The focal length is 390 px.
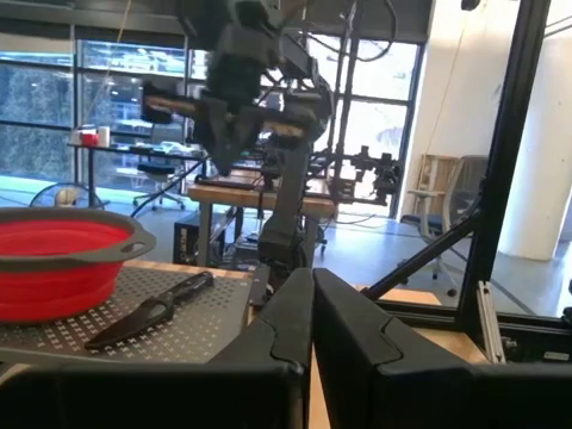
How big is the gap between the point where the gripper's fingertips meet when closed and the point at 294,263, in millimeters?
604

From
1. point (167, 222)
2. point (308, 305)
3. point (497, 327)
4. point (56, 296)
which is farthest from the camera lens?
point (167, 222)

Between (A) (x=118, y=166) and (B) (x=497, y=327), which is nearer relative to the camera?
(B) (x=497, y=327)

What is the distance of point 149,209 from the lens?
381.2 centimetres

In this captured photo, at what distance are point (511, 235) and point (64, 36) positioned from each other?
4852 mm

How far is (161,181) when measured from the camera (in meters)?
3.666

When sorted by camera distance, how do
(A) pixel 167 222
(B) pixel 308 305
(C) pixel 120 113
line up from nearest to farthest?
(B) pixel 308 305 < (A) pixel 167 222 < (C) pixel 120 113

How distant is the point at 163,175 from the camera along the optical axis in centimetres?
364.5

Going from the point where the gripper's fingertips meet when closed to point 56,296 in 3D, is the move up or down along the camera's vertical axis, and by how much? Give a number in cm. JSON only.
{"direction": "down", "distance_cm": 5.5}

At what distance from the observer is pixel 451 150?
3.804 meters

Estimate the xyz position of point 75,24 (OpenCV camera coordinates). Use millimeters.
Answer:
(-2073, -1872, 3754)

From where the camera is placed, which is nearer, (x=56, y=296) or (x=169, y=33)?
(x=56, y=296)

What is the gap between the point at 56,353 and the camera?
32.1 cm

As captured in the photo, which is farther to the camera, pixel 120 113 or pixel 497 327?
pixel 120 113

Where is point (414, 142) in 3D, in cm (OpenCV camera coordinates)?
(126.9, -71.6, 384.5)

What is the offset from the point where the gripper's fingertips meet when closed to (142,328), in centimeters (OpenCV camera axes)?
(-14.6, 8.9, 25.5)

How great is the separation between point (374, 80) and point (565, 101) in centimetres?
174.8

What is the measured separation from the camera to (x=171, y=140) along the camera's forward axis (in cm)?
362.4

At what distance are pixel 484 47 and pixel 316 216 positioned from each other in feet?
9.623

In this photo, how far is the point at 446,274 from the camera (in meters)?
3.365

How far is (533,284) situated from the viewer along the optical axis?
330.1cm

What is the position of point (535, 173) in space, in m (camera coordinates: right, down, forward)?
(2.380, -0.393, 3.683)

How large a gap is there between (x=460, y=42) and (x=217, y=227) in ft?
9.794

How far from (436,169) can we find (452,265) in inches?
36.59

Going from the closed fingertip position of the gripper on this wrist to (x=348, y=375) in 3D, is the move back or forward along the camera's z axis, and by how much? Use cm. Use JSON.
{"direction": "back", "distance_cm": 3.9}

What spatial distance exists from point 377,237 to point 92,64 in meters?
3.394

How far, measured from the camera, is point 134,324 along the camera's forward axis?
1.199 feet
